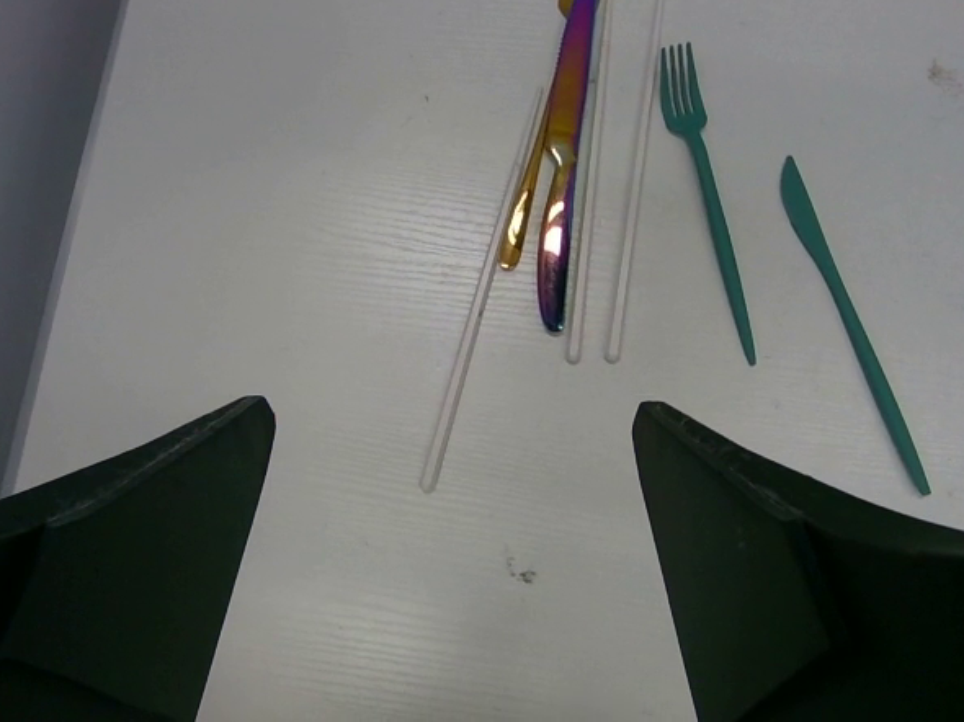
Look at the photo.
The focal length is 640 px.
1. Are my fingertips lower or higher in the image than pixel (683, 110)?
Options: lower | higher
lower
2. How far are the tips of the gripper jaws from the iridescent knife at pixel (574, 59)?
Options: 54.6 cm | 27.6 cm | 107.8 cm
27.6 cm
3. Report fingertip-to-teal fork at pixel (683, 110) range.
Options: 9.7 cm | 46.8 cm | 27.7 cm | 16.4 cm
27.7 cm
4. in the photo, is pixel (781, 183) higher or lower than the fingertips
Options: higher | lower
higher
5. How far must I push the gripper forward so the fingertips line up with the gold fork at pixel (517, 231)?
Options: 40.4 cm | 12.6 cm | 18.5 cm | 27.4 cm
18.5 cm
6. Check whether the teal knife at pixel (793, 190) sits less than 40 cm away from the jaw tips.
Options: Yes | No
Yes
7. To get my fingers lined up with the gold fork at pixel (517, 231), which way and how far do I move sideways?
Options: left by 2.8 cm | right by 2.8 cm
right by 2.8 cm
